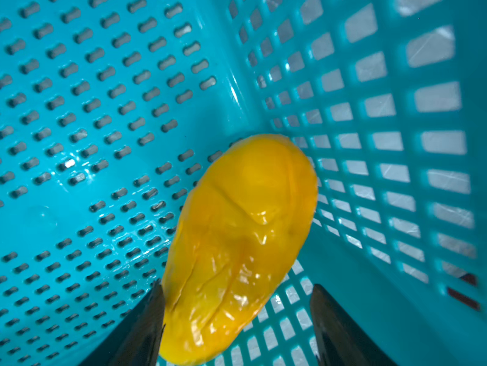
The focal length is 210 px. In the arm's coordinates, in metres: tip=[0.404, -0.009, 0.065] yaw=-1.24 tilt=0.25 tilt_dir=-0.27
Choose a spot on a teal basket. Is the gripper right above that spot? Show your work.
Teal basket: pixel (78, 127)
Spot straight below the gripper: (239, 296)
Offset right in the image ~ -0.082 m
Offset up in the image ~ 0.069 m
Image right, in the arm's axes = (cos(yaw), sin(yaw)) = (cos(-1.24), sin(-1.24)) = (0.325, -0.946)
Image up, in the arm's axes = (-sin(yaw), cos(yaw)) = (0.946, 0.325)
Move = offset right * image right + offset up * image up = -0.082 * (0.325, -0.946) + 0.069 * (0.946, 0.325) = (0.039, 0.100) m
New position = tip + move = (0.404, -0.009) + (0.039, 0.100) = (0.443, 0.091) m
Length of the move = sqrt(0.039**2 + 0.100**2) = 0.107 m
Lined up (within 0.02 m)? 0.107 >= 0.02, so no
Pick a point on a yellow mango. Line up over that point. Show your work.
Yellow mango: pixel (236, 247)
Spot straight below the gripper: (239, 296)
Offset right in the image ~ -0.002 m
Offset up in the image ~ 0.026 m
Image right, in the arm's axes = (cos(yaw), sin(yaw)) = (cos(-1.24), sin(-1.24)) = (0.325, -0.946)
Image up, in the arm's axes = (-sin(yaw), cos(yaw)) = (0.946, 0.325)
Move = offset right * image right + offset up * image up = -0.002 * (0.325, -0.946) + 0.026 * (0.946, 0.325) = (0.024, 0.010) m
New position = tip + move = (0.404, -0.009) + (0.024, 0.010) = (0.428, 0.001) m
Length of the move = sqrt(0.024**2 + 0.010**2) = 0.026 m
Lined up before the move (within 0.02 m)? 0.026 >= 0.02, so no
